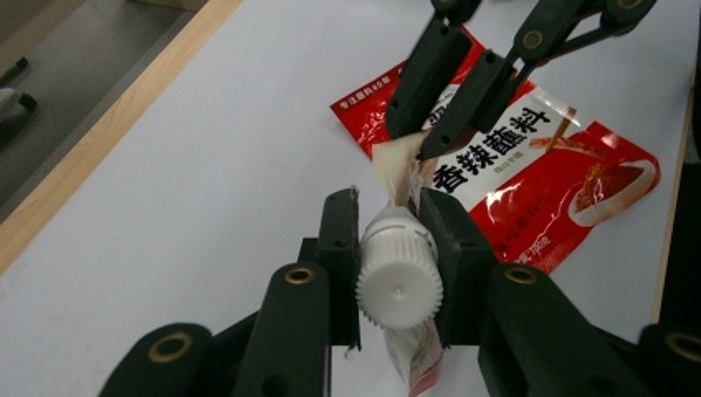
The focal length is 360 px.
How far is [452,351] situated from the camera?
0.23 metres

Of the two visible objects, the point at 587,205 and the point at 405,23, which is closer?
the point at 587,205

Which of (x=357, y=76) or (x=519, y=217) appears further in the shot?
(x=357, y=76)

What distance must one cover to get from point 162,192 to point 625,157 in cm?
39.5

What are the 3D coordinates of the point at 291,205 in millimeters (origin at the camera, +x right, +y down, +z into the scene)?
(-51, 6, 313)

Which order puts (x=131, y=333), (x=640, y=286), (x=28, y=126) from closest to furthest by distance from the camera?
(x=640, y=286), (x=131, y=333), (x=28, y=126)

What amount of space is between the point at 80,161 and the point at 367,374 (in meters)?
0.41

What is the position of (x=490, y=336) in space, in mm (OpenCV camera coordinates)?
(27, 27, 70)

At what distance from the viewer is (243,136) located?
1.188ft

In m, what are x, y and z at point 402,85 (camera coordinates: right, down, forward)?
(0.019, -0.042, 0.134)

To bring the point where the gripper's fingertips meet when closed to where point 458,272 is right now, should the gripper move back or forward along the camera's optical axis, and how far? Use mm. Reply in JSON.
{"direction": "back", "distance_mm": 38}

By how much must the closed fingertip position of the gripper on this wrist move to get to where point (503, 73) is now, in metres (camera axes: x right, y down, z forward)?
(0.040, -0.048, 0.003)

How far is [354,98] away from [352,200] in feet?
0.82

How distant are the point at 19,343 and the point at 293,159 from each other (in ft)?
0.92

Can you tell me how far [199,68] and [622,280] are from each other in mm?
460

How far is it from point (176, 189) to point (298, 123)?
5.32 inches

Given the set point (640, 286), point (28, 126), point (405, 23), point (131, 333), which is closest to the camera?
point (640, 286)

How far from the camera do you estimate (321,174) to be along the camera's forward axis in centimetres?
32.2

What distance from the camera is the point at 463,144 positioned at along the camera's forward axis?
5.19 inches

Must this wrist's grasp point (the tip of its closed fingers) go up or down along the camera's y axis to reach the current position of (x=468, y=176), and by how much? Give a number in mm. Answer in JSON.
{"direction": "up", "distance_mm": 25}

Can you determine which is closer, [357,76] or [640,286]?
[640,286]

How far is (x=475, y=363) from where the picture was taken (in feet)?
0.75

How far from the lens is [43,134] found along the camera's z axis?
1402 mm

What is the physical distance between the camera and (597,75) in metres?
0.31

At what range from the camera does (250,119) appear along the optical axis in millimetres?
371

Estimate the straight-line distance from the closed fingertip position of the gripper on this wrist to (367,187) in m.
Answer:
0.19

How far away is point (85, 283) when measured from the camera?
0.32m
